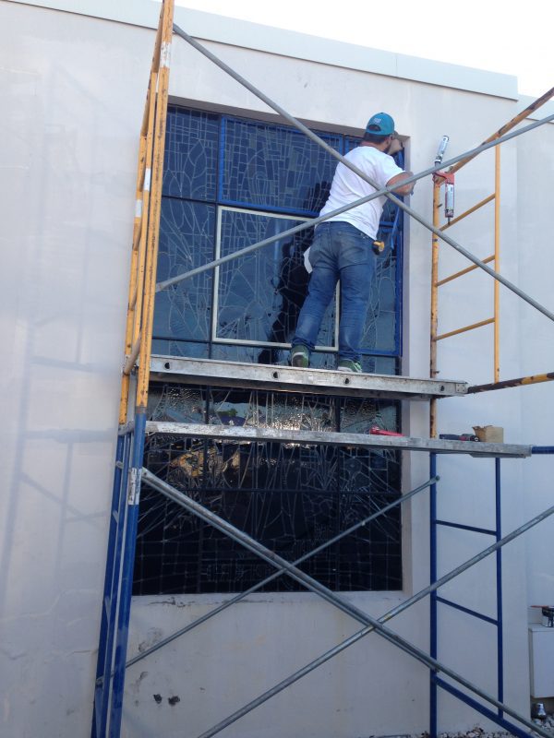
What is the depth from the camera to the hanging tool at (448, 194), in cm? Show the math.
Edges: (448, 171), (448, 221)
True span across the line of sight ≈ 36.7 cm
Span in pixels = 221 - 171 = 50 px
Focal length ≈ 670 px
Distance = focal length · true span / span in pixels = 670 · 36.7 / 50 = 491.8 cm
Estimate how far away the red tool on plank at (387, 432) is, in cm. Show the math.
Edges: (369, 429), (402, 435)
True span across the line of sight ≈ 20.2 cm
Span in pixels = √((402 - 369)² + (435 - 429)²) = 34 px
Distance = focal length · true span / span in pixels = 670 · 20.2 / 34 = 398.1 cm
